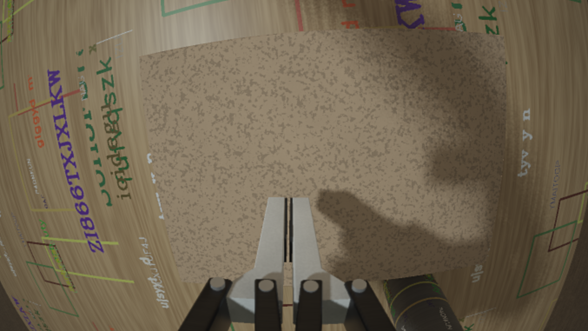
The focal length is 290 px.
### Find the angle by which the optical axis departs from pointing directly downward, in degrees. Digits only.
16

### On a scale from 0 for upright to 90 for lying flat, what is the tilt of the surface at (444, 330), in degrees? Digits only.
0

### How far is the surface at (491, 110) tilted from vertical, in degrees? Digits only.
90

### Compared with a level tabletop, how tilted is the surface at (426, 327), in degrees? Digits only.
90

